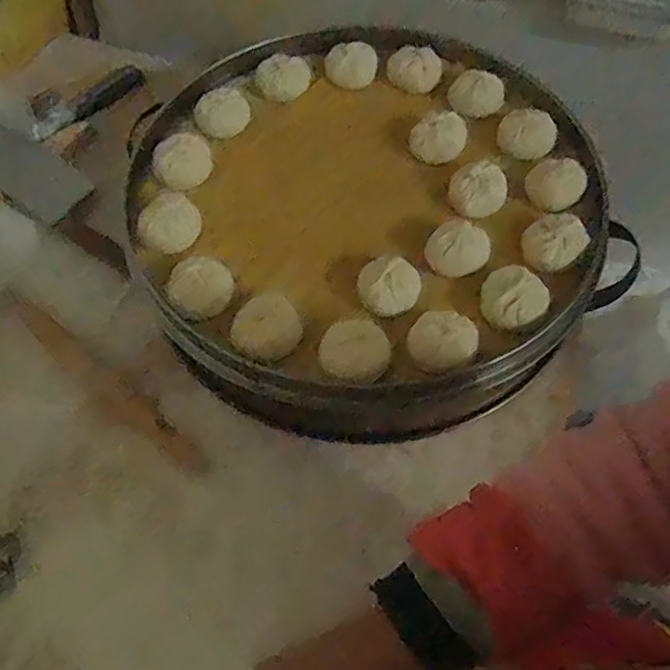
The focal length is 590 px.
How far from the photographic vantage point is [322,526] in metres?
0.569

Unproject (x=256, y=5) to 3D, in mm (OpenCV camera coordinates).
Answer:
(-124, -519, 927)

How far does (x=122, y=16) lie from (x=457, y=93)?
1.862ft

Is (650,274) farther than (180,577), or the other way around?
(650,274)

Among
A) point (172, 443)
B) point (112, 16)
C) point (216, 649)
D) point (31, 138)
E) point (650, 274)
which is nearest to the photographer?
point (216, 649)

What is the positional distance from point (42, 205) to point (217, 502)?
460 mm

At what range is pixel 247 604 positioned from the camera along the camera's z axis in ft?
1.786

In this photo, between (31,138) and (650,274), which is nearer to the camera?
(31,138)

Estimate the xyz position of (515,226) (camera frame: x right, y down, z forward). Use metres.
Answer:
(0.195, -0.118, 0.639)

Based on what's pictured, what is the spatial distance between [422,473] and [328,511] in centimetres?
9.9

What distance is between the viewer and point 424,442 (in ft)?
1.900

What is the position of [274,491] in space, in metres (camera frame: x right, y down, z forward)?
(-0.059, 0.154, 0.580)

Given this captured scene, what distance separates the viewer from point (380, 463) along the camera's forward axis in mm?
575

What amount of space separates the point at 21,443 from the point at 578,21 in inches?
35.11

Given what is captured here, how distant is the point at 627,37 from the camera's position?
797mm

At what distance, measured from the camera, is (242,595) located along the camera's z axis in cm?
54.8

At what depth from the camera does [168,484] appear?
572 mm

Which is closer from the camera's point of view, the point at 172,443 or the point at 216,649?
the point at 216,649

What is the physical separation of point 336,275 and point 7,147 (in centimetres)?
50.4

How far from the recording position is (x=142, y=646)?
513 mm

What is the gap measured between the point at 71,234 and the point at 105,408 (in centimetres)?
25.5

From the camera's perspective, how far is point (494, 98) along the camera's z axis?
2.244 ft

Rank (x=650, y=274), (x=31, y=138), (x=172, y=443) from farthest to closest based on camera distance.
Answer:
(x=650, y=274) → (x=31, y=138) → (x=172, y=443)
